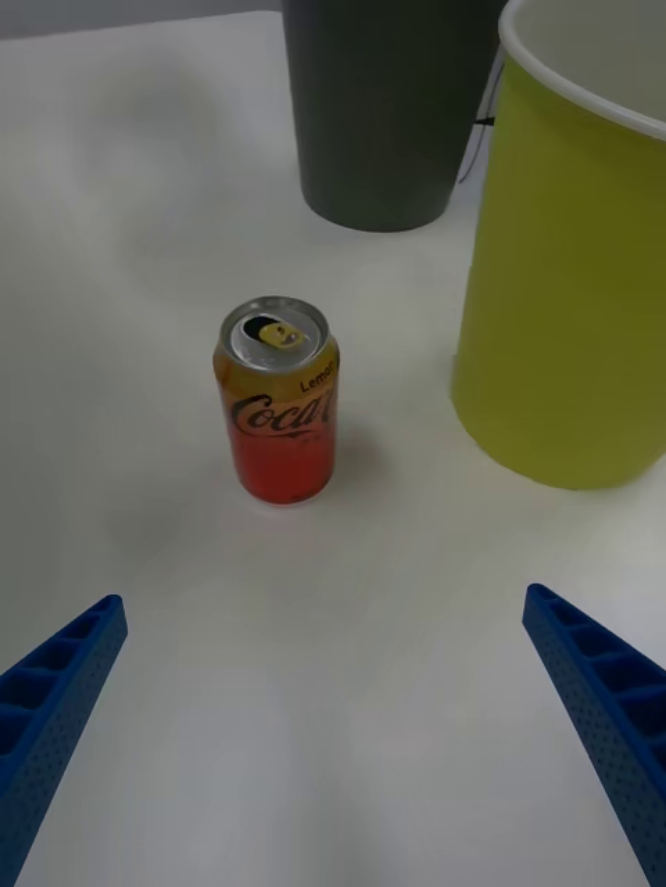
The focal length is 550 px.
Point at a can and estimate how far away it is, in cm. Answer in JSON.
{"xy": [279, 404], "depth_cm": 26.6}
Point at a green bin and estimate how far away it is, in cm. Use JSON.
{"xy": [569, 276], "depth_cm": 25.1}
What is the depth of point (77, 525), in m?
0.34
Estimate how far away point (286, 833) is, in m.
0.25
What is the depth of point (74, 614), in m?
0.30
